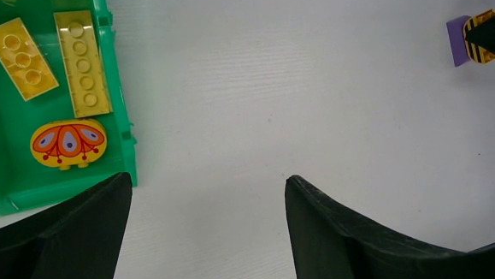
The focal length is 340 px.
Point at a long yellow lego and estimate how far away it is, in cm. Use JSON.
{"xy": [13, 45], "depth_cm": 28.0}
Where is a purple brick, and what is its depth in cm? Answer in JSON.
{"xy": [456, 26], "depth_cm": 44.3}
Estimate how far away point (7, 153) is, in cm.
30.0
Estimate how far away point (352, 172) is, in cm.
43.1
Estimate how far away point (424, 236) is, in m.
0.483
